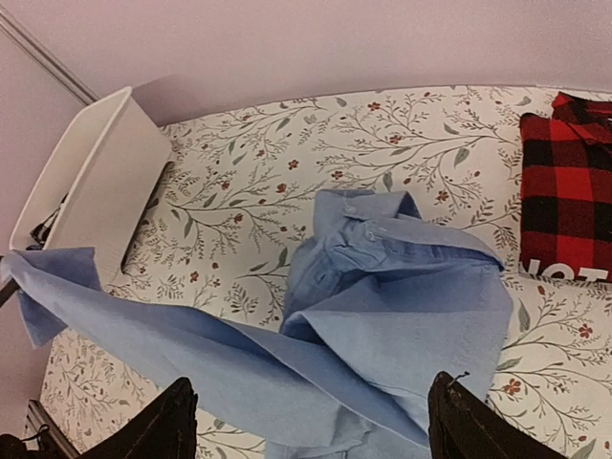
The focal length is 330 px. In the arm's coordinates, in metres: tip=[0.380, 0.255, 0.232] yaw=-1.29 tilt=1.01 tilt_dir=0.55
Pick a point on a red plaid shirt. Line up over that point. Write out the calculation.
Red plaid shirt: pixel (566, 190)
Where the gripper would land: (389, 390)
Offset right in the image: about 0.193 m
Offset up in the image: about 0.145 m
Image right, in the arm's axes = (cos(yaw), sin(yaw)) = (cos(-1.29), sin(-1.29)) = (0.277, -0.961)
Image up, in the arm's axes = (-sin(yaw), cos(yaw)) = (0.961, 0.277)
Move = offset right * image right + offset up * image up = 0.193 * (0.277, -0.961) + 0.145 * (0.961, 0.277) = (0.193, -0.145) m
Goal = tip + move = (0.380, 0.255) + (0.193, -0.145) = (0.573, 0.110) m
Length of the move = sqrt(0.193^2 + (-0.145)^2) = 0.241 m
Lined up before moving (within 0.02 m)? 0.241 >= 0.02, so no
